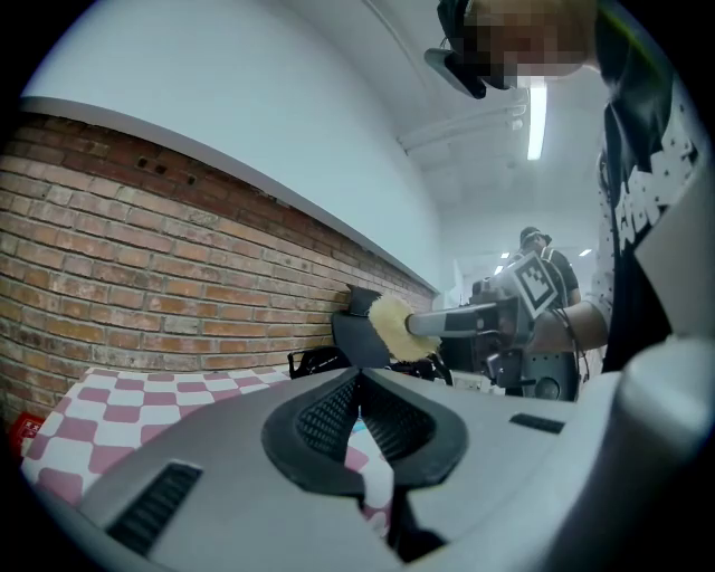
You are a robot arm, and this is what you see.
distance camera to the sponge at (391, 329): 20.0 centimetres
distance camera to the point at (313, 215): 74.0 centimetres
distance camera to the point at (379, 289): 132.3 centimetres
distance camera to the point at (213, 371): 44.1 centimetres
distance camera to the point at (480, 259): 268.0 centimetres
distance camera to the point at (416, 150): 161.1 centimetres
